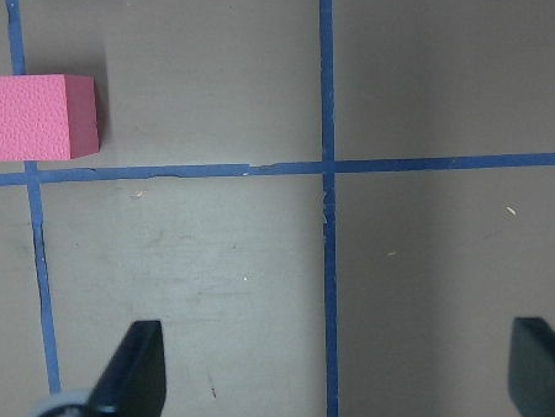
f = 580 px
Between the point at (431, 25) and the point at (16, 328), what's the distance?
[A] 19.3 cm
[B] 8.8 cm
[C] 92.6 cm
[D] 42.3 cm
[D] 42.3 cm
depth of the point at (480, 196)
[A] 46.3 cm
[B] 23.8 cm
[A] 46.3 cm
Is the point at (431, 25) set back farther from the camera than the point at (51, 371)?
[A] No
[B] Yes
[A] No
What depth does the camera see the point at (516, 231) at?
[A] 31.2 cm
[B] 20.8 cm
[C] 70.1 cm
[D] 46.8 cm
[D] 46.8 cm
